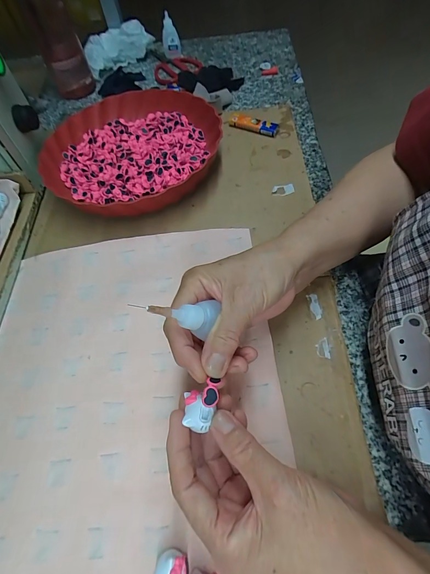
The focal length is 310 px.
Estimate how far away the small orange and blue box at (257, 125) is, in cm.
46.5
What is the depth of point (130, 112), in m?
0.401
